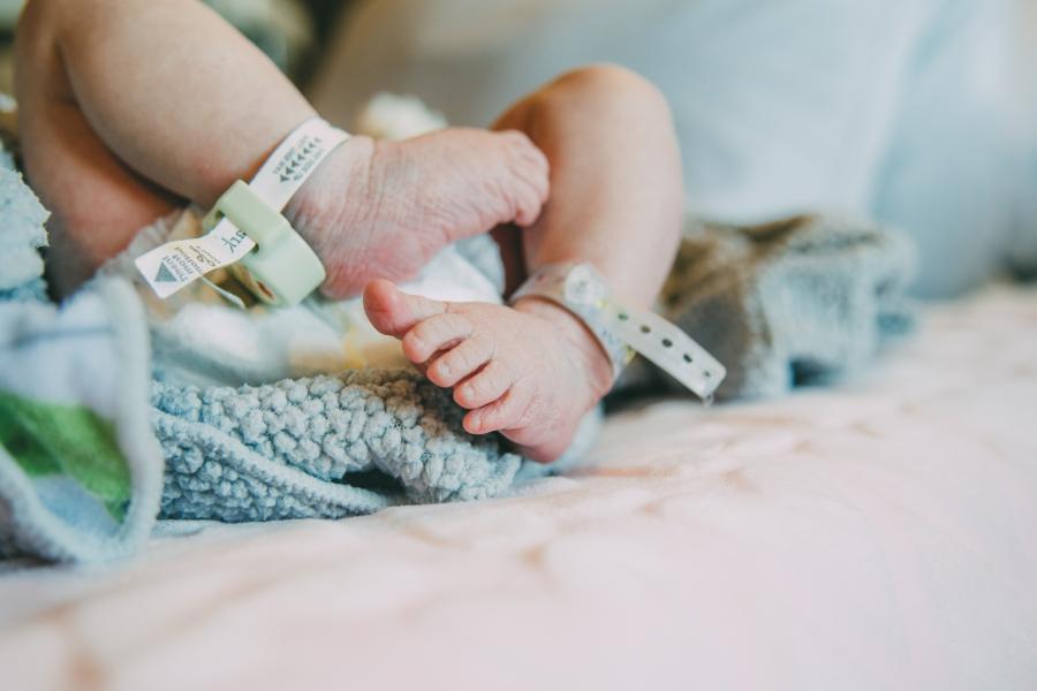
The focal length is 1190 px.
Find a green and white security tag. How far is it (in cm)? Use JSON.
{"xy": [248, 233], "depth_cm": 29.0}
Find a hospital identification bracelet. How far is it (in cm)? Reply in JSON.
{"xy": [626, 326], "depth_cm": 31.9}
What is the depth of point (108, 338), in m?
0.24
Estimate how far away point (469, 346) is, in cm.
27.5
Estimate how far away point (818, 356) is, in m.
0.39
